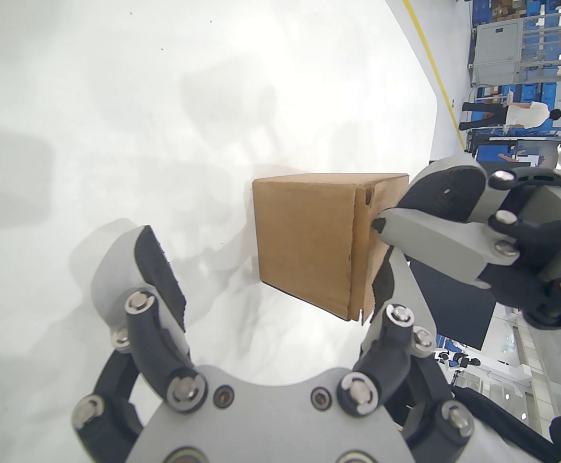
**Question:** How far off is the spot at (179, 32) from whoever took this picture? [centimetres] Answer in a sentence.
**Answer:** The estimated depth of the spot at (179, 32) from the camera is 11.7 cm.

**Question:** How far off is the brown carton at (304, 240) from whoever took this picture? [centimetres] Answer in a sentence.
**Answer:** The estimated depth of the brown carton at (304, 240) from the camera is 14.8 cm.

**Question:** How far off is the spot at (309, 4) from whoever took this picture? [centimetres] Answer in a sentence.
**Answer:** The estimated depth of the spot at (309, 4) from the camera is 18.1 cm.

